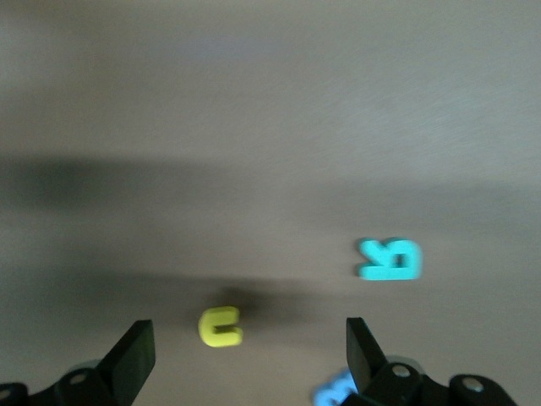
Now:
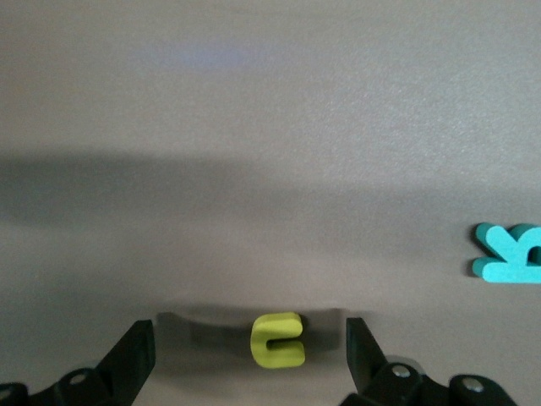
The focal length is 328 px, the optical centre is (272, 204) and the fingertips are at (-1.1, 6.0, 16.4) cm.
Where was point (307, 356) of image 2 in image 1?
[244, 337]
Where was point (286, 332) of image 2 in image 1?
[226, 320]
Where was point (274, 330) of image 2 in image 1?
[217, 319]
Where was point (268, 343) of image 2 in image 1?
[213, 328]
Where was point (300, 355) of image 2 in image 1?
[238, 337]
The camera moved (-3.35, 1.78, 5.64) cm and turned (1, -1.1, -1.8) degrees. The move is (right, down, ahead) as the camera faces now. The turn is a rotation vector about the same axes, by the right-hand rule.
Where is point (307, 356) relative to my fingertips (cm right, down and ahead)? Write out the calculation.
In image 1: (244, 337)
Lens distortion: small
With the camera's turn undone = (244, 337) rotated by (-1, 1.1, 1.8) degrees = (246, 343)
Parallax in x = 246 − 307 = -61 px
Pixels from centre = 246 − 272 = -26 px
Depth = (focal length × move right − pixels from centre × move ahead) / parallax = (328 × (-3.35) − (-26) × 5.64) / (-61) = (-1098.8 − (-146.64)) / (-61) = -952.16 / (-61) = 15.6 cm
Right of the camera = (x − centre x) × depth / focal length = (307 − 272) × 15.6 / 328 = 1.7 cm
Down from the camera = (y − centre y) × depth / focal length = (356 − 204) × 15.6 / 328 = 7.2 cm
From the fingertips = (right, down, depth) − fingertips = (1.7, 7.2, 15.6) − (-1.1, 6.0, 16.4) = (2.8, 1.2, -0.8) cm
Between the fingers? maybe
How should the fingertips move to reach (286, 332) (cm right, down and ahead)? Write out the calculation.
In image 1: (226, 320)
Lens distortion: small
With the camera's turn undone = (226, 320) rotated by (-1, 1.1, 1.8) degrees = (228, 325)
Parallax in x = 228 − 286 = -58 px
Pixels from centre = 228 − 272 = -44 px
Depth = (focal length × move right − pixels from centre × move ahead) / parallax = (328 × (-3.35) − (-44) × 5.64) / (-58) = (-1098.8 − (-248.16)) / (-58) = -850.64 / (-58) = 14.7 cm
Right of the camera = (x − centre x) × depth / focal length = (286 − 272) × 14.7 / 328 = 0.6 cm
Down from the camera = (y − centre y) × depth / focal length = (332 − 204) × 14.7 / 328 = 5.7 cm
From the fingertips = (right, down, depth) − fingertips = (0.6, 5.7, 14.7) − (-1.1, 6.0, 16.4) = (1.7, -0.3, -1.7) cm
Between the fingers? yes
